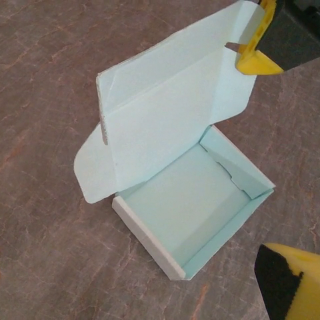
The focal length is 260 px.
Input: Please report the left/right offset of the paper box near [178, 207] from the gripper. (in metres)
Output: Right 0.063 metres
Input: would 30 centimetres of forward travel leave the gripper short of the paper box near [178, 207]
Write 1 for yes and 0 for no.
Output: 0
